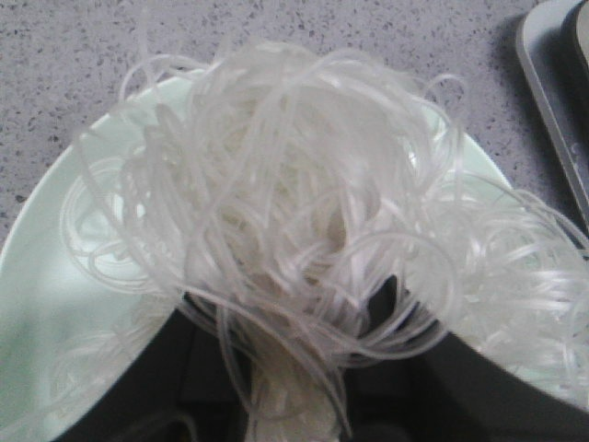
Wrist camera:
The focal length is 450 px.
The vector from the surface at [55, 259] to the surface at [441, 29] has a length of 17.6 centimeters.
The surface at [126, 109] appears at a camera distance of 14.8 centimeters.
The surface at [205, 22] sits 18.3 centimeters from the camera.
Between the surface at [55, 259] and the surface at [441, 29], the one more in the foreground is the surface at [55, 259].
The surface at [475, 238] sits 15.6 centimeters from the camera.
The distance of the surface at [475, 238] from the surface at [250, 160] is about 9.3 centimeters.
